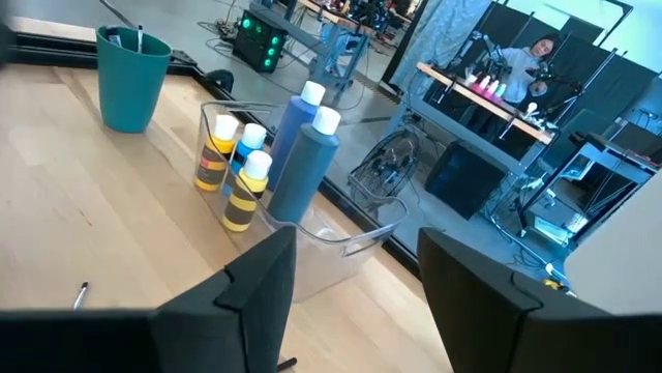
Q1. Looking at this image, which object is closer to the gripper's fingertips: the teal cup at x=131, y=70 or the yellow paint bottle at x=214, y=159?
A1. The yellow paint bottle

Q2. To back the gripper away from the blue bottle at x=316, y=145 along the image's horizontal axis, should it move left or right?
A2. Right

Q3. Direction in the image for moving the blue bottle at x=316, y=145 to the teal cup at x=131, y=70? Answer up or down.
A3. Up

